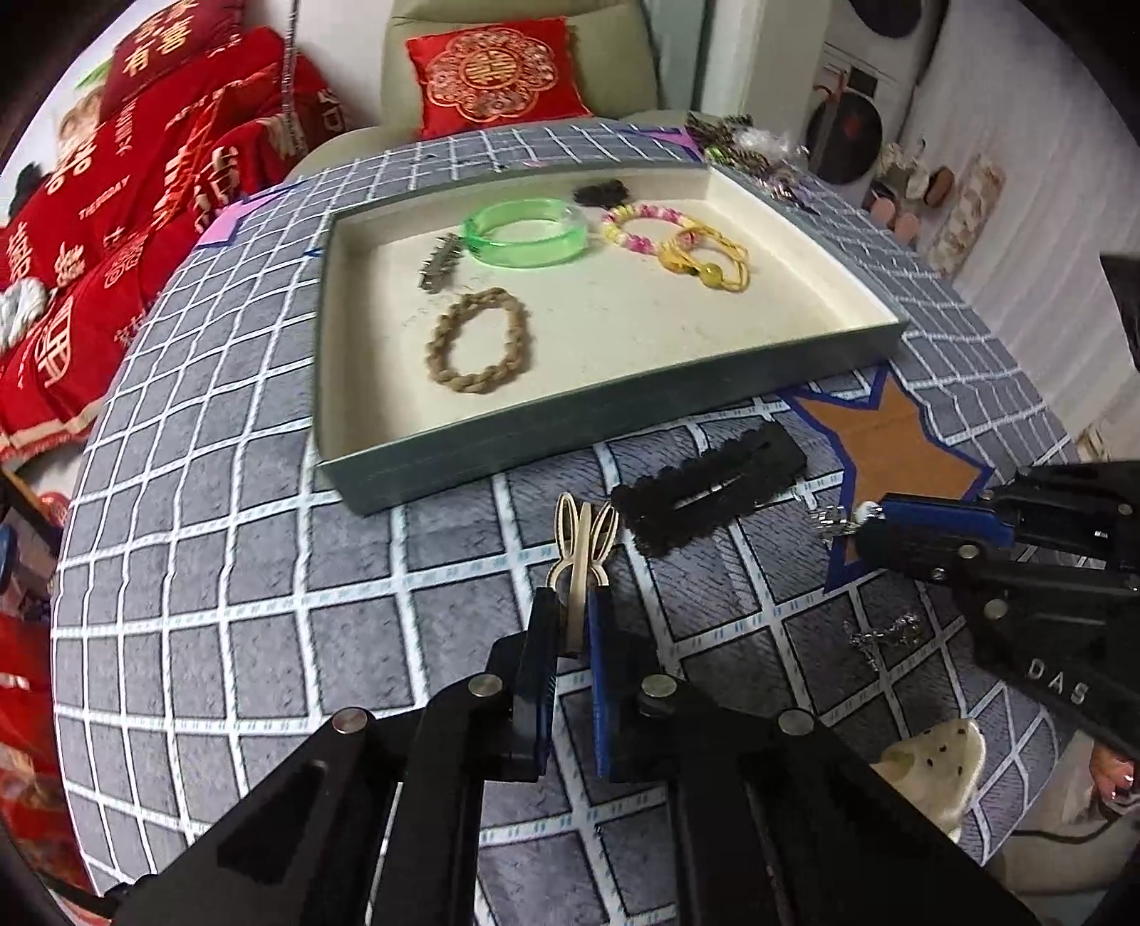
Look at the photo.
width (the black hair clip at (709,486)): 3 centimeters
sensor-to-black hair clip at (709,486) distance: 15 centimeters
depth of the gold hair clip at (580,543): 14 centimeters
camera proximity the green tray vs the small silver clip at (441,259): The green tray
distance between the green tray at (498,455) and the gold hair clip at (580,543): 4 centimeters
